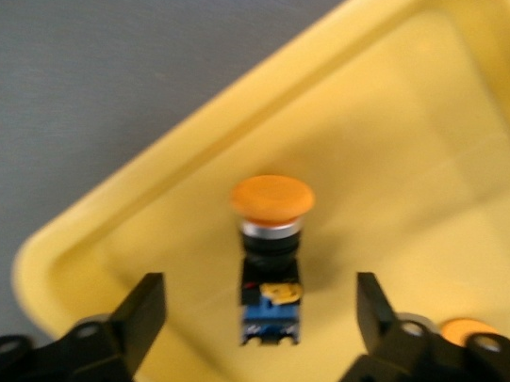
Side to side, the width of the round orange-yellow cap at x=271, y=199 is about 3.7 cm.
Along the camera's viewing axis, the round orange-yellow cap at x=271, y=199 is 16.0 cm out.
